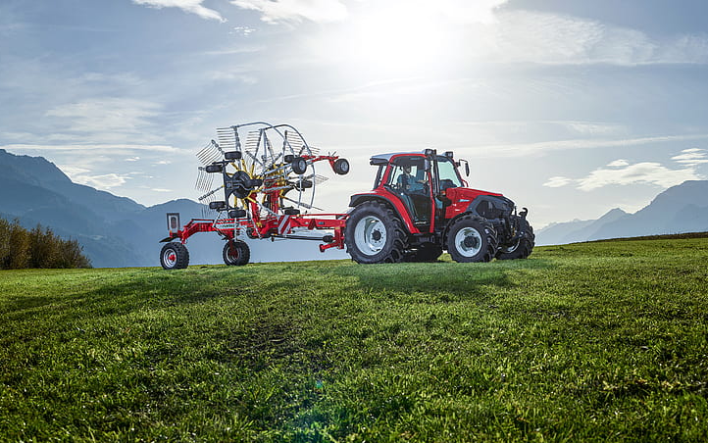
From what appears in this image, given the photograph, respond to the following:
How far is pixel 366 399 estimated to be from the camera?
364 centimetres

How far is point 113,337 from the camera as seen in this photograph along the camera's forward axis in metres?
5.49

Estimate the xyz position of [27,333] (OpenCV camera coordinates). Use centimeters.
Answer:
(-413, 143, 595)

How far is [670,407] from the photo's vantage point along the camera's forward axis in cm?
329

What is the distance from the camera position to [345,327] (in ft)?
17.7

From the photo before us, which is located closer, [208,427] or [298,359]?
[208,427]

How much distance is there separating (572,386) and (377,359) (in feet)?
5.56

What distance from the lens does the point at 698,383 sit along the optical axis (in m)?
3.69

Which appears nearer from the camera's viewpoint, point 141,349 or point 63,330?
point 141,349

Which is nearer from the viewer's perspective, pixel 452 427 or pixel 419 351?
pixel 452 427

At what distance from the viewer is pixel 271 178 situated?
15.3 metres

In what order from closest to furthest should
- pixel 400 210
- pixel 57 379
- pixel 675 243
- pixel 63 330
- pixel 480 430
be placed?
pixel 480 430
pixel 57 379
pixel 63 330
pixel 400 210
pixel 675 243

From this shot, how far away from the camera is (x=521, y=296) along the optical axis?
660 centimetres

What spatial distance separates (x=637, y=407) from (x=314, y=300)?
4406mm

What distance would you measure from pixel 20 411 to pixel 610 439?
4400 millimetres

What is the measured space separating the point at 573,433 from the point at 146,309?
19.6ft

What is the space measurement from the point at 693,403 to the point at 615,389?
1.62 ft

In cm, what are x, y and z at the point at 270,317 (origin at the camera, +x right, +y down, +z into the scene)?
(-108, 124, 606)

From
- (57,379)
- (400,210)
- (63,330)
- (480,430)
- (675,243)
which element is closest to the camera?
(480,430)

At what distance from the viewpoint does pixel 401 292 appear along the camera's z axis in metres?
7.24

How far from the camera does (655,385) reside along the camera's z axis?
365 cm

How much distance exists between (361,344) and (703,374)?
2.97 metres

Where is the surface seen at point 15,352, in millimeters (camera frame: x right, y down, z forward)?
(-3789, 1466, 5246)
